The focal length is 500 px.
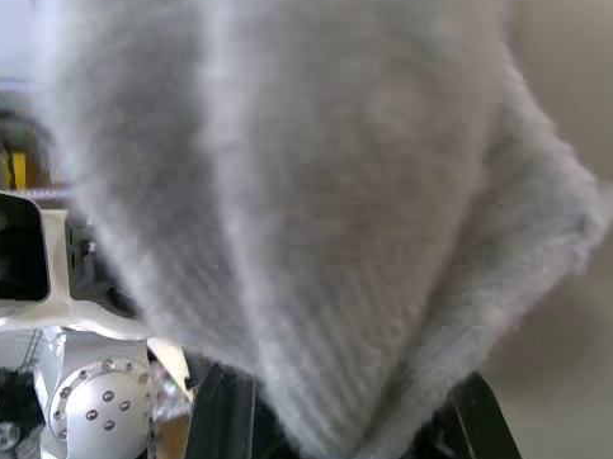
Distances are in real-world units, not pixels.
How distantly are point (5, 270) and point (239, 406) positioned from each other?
153mm

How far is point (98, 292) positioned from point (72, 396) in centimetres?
10.1

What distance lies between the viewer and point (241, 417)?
61 mm

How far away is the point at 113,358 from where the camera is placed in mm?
275

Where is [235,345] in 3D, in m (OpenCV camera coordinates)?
(-0.009, 0.015, 0.065)

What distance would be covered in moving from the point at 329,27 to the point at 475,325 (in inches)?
1.93

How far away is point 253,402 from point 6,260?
0.15 m

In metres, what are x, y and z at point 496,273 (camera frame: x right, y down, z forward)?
(0.024, 0.006, 0.064)

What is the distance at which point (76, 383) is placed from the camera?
0.27 m

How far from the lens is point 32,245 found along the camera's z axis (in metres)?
0.19

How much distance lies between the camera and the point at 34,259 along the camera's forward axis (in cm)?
18.8

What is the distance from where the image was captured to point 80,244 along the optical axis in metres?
0.19

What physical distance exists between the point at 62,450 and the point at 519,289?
0.31 metres

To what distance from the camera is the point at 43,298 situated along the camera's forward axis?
7.43 inches

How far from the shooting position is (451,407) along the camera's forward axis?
6.3 centimetres

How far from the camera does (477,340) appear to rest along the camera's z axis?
63 millimetres

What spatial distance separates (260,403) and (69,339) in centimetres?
23.7

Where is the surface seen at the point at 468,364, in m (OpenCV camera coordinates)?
(0.021, 0.017, 0.063)
